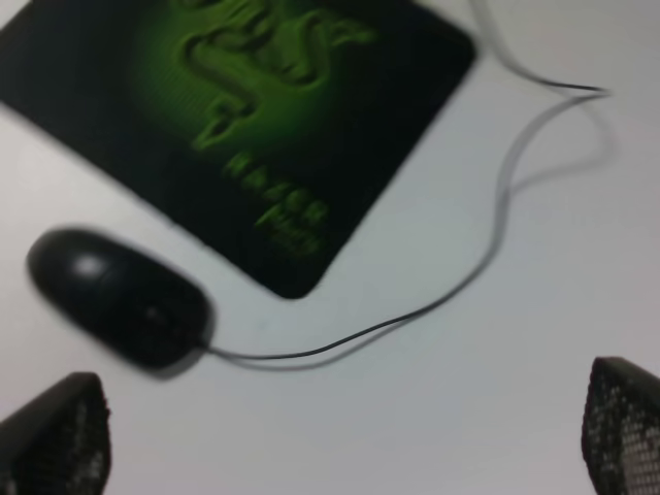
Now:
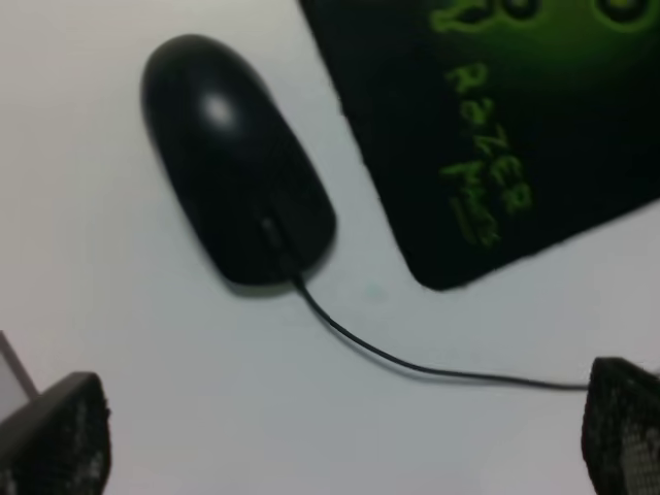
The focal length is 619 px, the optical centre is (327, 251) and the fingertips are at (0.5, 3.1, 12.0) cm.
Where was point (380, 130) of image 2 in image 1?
[203, 220]
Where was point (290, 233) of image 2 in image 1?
[171, 309]
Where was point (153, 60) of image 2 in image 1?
[29, 257]
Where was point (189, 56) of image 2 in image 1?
[52, 244]
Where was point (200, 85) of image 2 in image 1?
[67, 256]
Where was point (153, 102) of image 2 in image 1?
[42, 281]
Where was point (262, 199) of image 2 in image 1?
[139, 297]
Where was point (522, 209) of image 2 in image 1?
[324, 215]
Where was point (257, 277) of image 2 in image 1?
[169, 356]
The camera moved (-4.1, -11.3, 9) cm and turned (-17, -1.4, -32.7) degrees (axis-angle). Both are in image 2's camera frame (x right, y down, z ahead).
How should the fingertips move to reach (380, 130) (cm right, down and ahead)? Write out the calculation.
Same point in image 1: (203, 220)
Lens distortion: small
With the camera's turn undone = (203, 220) rotated by (17, 1.4, 32.7) degrees = (302, -26)
Shift in y = -26 - 130 = -156 px
Pixels from centre = -26 - 251 = -277 px
Depth = (focal length * move down - pixels from centre * move ahead) / shift = (619 * (-11.3) - (-277) * 9) / (-156) = (-6994.7 - (-2493)) / (-156) = -4501.7 / (-156) = 28.9 cm
Right of the camera = (x - centre x) * depth / focal length = (380 - 327) * 28.9 / 619 = 2.5 cm
Down from the camera = (y - centre y) * depth / focal length = (130 - 251) * 28.9 / 619 = -5.6 cm
Offset = (right, down, depth) - fingertips = (2.5, -5.6, 28.9) - (0.5, 3.1, 12.0) = (2.0, -8.7, 16.9) cm
Between the fingers? no
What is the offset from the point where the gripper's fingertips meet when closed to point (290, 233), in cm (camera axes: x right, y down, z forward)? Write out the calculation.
Same point in image 1: (171, 309)
Lens distortion: small
With the camera's turn undone = (171, 309) rotated by (17, 1.4, 32.7) degrees = (227, 40)
Shift in y = 40 - 233 = -193 px
Pixels from centre = 40 - 251 = -211 px
Depth = (focal length * move down - pixels from centre * move ahead) / shift = (619 * (-11.3) - (-211) * 9) / (-193) = (-6994.7 - (-1899)) / (-193) = -5095.7 / (-193) = 26.4 cm
Right of the camera = (x - centre x) * depth / focal length = (290 - 327) * 26.4 / 619 = -1.6 cm
Down from the camera = (y - centre y) * depth / focal length = (233 - 251) * 26.4 / 619 = -0.8 cm
Offset = (right, down, depth) - fingertips = (-1.6, -0.8, 26.4) - (0.5, 3.1, 12.0) = (-2.1, -3.9, 14.4) cm
Between the fingers? no
